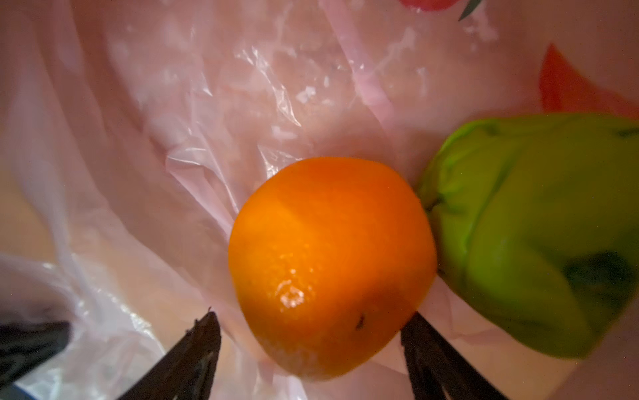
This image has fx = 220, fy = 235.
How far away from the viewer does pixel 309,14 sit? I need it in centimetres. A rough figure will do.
11 centimetres.
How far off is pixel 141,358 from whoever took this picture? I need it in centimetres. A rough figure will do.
16 centimetres.
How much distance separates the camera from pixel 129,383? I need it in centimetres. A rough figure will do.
17 centimetres.
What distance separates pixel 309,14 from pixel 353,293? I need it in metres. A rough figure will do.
0.12 metres.
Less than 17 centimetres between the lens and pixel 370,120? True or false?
True.
